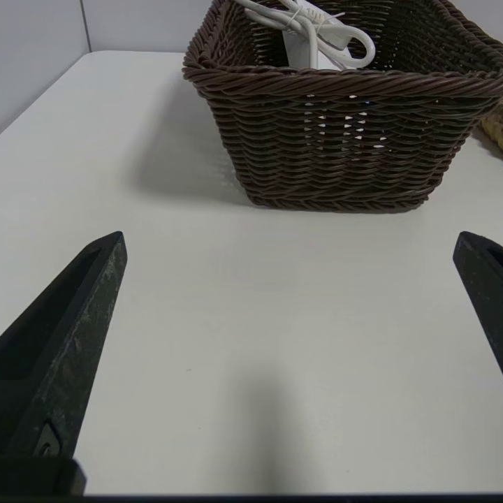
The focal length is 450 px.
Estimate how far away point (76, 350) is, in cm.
8.4
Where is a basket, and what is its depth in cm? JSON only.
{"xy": [359, 139], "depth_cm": 27.6}
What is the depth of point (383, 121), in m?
0.264
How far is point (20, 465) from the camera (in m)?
0.057
